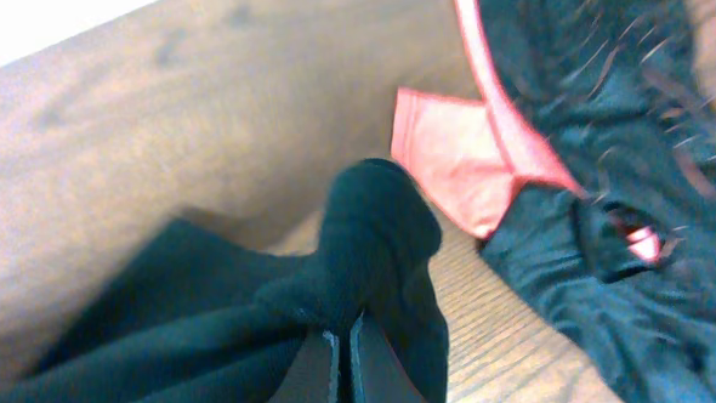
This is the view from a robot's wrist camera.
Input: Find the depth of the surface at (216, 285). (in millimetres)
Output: Roughly 332 millimetres from the viewpoint.
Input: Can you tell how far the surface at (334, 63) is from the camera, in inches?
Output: It's roughly 15 inches from the lens.
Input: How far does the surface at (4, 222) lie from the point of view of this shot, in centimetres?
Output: It's roughly 37 centimetres from the lens.
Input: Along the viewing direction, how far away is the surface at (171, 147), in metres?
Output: About 0.38 metres from the camera.
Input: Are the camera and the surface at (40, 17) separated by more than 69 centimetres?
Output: No
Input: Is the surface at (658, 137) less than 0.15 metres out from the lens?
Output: No
